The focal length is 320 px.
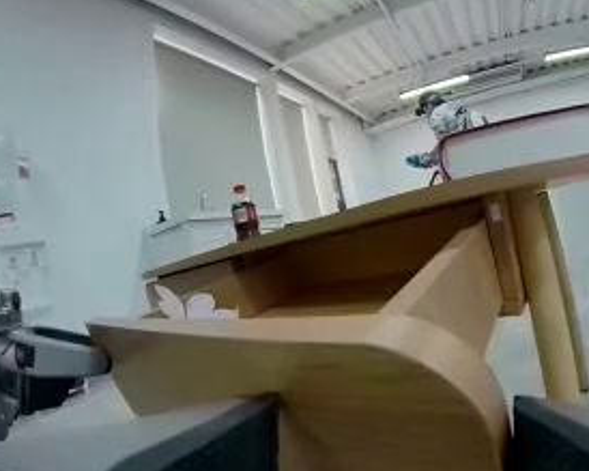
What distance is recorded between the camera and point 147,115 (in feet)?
8.238

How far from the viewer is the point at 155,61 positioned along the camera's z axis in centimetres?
275.2

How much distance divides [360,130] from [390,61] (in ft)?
5.058

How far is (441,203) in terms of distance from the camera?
25.1cm

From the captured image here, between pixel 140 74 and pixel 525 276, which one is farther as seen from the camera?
pixel 140 74

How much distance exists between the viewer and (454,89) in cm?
478.4

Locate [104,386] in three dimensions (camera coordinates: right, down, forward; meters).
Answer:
(-0.959, 0.707, 1.504)

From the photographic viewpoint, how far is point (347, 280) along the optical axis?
464 millimetres

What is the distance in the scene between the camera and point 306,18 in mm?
3327

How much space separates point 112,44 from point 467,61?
4.368 m

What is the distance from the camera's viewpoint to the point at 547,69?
12.827 ft

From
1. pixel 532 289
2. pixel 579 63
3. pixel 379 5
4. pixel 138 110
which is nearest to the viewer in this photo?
pixel 532 289

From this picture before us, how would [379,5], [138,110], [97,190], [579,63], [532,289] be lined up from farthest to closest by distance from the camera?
[579,63]
[379,5]
[138,110]
[97,190]
[532,289]

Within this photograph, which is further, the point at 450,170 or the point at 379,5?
the point at 379,5

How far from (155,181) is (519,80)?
5.350 metres

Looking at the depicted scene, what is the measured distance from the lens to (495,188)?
22.0 cm

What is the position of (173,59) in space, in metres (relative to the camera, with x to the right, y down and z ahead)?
(-1.193, -1.608, 2.927)

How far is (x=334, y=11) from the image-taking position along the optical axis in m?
3.238

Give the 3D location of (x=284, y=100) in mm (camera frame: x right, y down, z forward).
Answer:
(-187, -1855, 4439)

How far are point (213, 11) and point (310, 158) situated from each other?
2299mm

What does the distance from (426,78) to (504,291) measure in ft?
17.306

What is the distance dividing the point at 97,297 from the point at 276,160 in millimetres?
2501

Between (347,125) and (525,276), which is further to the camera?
(347,125)
